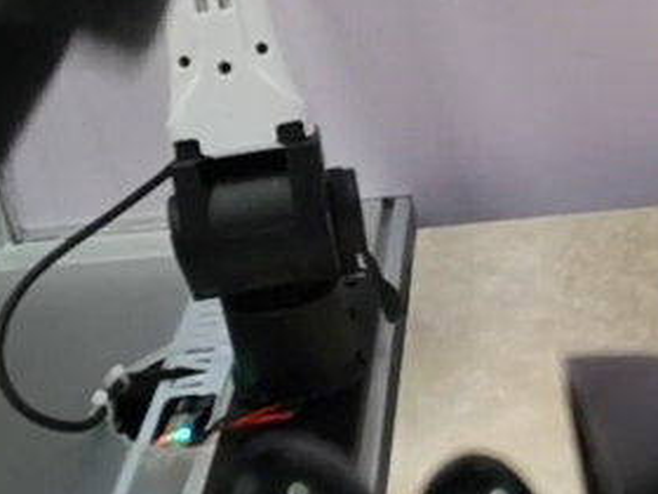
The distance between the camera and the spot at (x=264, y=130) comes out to 52 cm.
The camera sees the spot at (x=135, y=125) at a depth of 81 cm.
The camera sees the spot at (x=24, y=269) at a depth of 81 cm.
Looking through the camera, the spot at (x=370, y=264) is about 68 cm away.
